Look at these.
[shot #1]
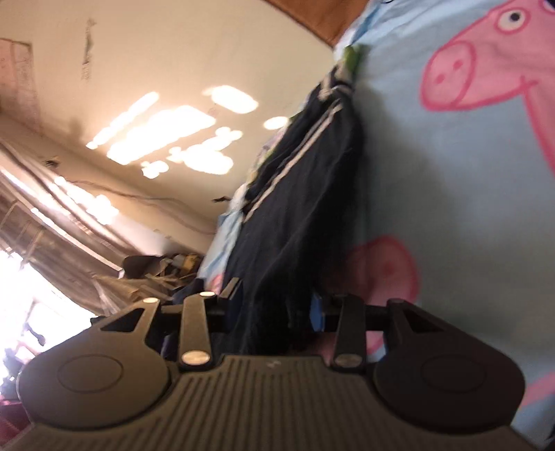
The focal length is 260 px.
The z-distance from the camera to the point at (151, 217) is 107.6 centimeters.
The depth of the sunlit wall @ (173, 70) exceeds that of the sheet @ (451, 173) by 45.3 centimeters.
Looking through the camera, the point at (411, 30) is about 22.0 centimeters away.
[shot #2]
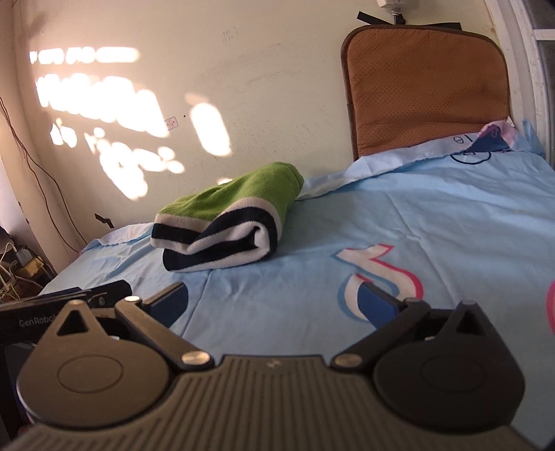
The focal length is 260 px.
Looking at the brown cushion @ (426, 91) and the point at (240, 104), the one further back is the point at (240, 104).
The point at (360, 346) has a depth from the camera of 6.1 centimeters.
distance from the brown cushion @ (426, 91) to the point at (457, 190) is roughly 21.7 centimeters
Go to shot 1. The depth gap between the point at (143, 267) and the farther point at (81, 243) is 18.2 centimeters.
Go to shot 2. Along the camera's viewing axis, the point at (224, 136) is 50.3 centimeters out.
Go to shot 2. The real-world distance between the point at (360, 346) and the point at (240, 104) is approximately 49.2 centimeters.
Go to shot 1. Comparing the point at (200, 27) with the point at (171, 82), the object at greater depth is the point at (171, 82).
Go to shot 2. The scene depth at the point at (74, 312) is 6.6 centimeters.
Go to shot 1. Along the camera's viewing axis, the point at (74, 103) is 69.3 centimeters out.
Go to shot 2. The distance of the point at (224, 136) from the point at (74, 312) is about 48.5 centimeters.
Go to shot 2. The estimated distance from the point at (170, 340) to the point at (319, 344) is 14.0 centimeters.
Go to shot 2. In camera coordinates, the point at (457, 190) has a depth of 27.6 centimeters.
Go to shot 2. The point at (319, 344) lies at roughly 17.4 centimeters from the camera.
